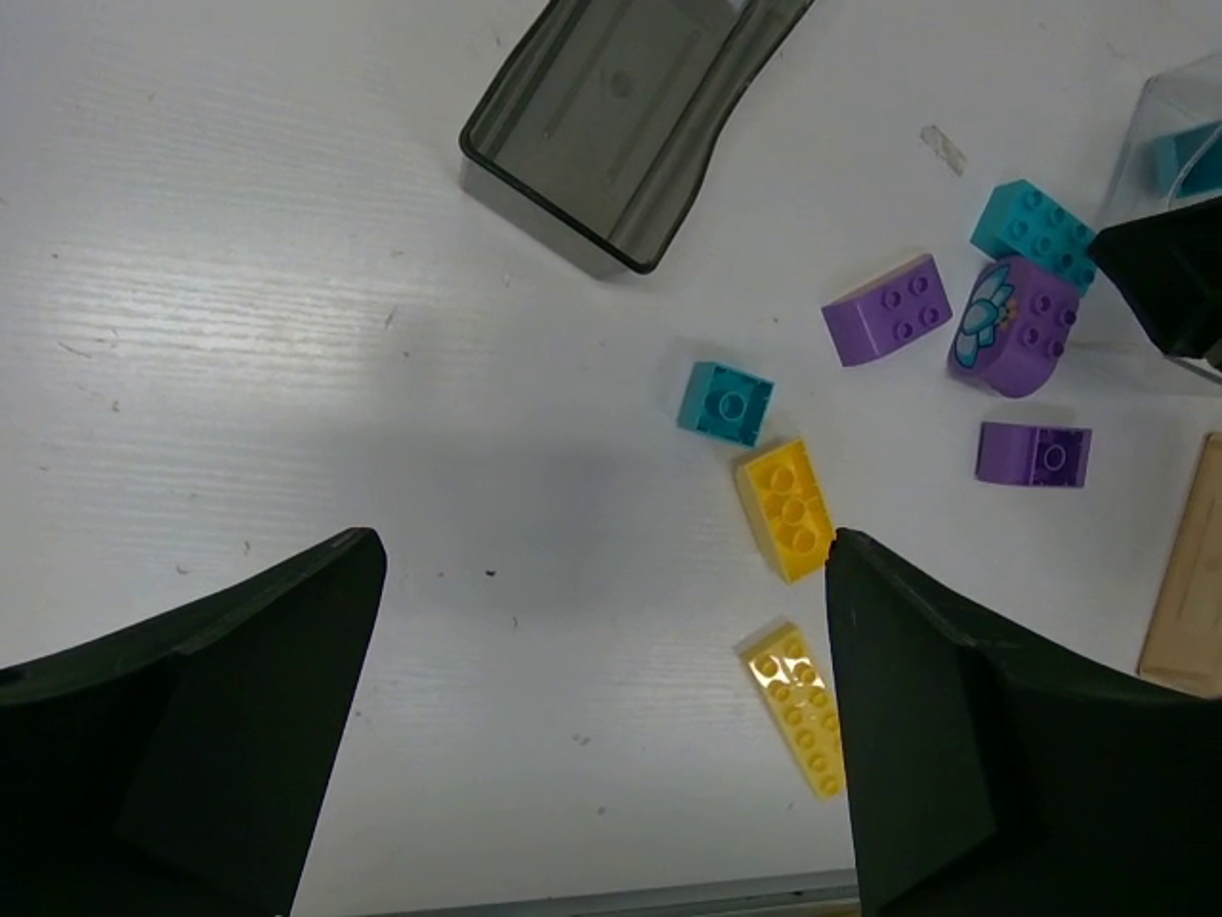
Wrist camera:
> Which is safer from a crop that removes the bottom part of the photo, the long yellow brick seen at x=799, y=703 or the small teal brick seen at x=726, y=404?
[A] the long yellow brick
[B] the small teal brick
B
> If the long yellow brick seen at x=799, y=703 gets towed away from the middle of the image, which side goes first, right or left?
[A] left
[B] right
B
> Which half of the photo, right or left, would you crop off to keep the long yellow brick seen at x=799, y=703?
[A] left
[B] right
A
